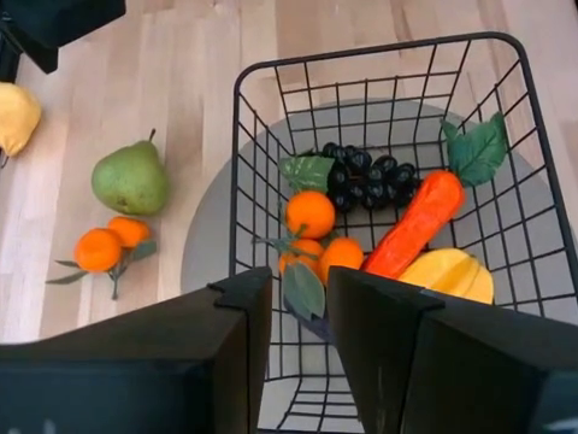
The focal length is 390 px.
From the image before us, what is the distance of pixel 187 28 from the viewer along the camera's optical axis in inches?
20.58

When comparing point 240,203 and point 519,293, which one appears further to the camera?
point 240,203

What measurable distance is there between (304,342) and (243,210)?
0.15 metres

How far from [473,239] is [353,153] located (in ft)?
0.47

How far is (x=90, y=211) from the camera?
455mm

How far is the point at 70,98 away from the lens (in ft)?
1.69

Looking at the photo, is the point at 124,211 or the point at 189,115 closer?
the point at 124,211

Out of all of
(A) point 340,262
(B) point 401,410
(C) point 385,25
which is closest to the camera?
(B) point 401,410

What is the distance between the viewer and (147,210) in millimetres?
410

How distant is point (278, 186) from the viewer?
405 mm

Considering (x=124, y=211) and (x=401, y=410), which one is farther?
(x=124, y=211)

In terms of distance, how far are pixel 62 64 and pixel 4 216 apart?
23.2 centimetres

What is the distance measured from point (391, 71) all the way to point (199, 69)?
0.782 ft

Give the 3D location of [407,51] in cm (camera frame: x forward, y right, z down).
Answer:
(46.0, 13.6, -19.2)

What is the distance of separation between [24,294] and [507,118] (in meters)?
0.57

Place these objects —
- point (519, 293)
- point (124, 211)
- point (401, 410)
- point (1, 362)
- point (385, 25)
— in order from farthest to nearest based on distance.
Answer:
point (385, 25)
point (124, 211)
point (519, 293)
point (401, 410)
point (1, 362)

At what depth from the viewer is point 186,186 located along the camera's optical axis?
1.466 feet

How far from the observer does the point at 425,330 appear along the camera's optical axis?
0.202 feet

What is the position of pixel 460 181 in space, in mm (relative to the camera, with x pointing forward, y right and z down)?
(340, 145, -30)

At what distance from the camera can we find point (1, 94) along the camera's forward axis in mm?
456

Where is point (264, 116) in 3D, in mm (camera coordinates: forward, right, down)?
(461, -30, -119)

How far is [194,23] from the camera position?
52.4cm

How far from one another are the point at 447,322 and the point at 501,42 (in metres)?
0.49
